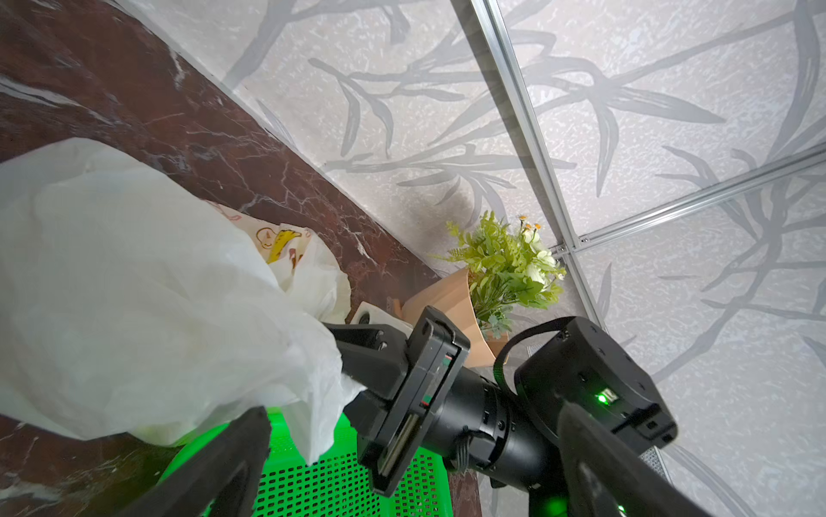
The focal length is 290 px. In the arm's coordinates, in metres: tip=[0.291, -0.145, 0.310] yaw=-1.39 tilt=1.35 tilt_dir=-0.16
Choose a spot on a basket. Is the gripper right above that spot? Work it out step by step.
Basket: at (325, 489)
Spot straight below the gripper: (89, 477)
Gap right in the image ≈ 0.232 m
Gap up in the image ≈ 0.003 m
Image right, in the arm's axes = (cos(yaw), sin(yaw)) = (cos(-1.39), sin(-1.39)) = (0.180, -0.984)
Image up, in the arm's axes = (-sin(yaw), cos(yaw)) = (0.984, 0.180)
Move = gap right × image right + gap up × image up = 0.232 × (0.180, -0.984) + 0.003 × (0.984, 0.180) = (0.045, -0.228) m
New position = tip + move = (0.291, -0.145) + (0.045, -0.228) = (0.336, -0.373) m
Distance to move = √(0.045² + (-0.228)²) = 0.232 m
Lined up (within 0.02 m)? 0.232 ≥ 0.02, so no
